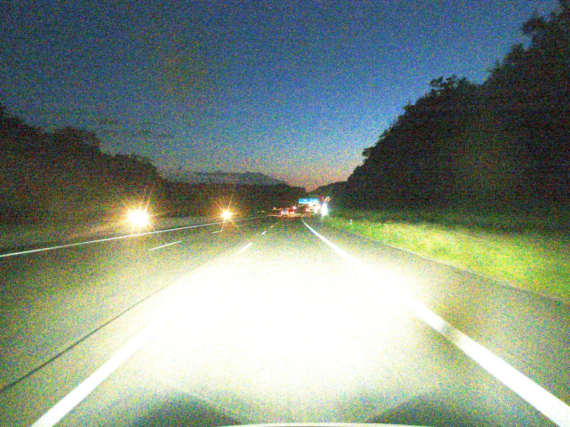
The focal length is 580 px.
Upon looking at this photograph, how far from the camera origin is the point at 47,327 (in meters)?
7.61

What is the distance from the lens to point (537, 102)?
4597 cm

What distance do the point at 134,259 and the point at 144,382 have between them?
1318 cm

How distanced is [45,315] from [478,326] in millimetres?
6212

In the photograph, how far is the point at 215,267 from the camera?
1600 cm

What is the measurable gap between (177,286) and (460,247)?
33.1ft

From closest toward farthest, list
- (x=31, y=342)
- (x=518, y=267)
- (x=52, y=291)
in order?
(x=31, y=342), (x=52, y=291), (x=518, y=267)

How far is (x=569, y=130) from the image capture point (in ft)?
104

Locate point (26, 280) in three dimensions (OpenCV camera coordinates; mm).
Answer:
(-5548, 1382, 12519)

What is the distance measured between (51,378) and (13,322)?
10.0ft

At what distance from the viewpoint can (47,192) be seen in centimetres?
7980

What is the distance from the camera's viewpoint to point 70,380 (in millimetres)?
5257

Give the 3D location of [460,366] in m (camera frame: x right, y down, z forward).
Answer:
(1.81, 1.50, 5.87)

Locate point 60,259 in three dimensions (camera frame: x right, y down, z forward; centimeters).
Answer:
(-686, 134, 1776)

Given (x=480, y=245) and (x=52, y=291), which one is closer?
(x=52, y=291)

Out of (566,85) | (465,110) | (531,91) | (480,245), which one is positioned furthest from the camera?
(465,110)

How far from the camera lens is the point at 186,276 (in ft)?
44.8

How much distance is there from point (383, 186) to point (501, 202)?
171 feet

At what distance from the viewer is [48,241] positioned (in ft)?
86.8

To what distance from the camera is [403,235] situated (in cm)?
2696

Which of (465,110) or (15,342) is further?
(465,110)

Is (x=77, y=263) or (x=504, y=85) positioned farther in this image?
(x=504, y=85)

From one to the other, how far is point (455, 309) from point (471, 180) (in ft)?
130
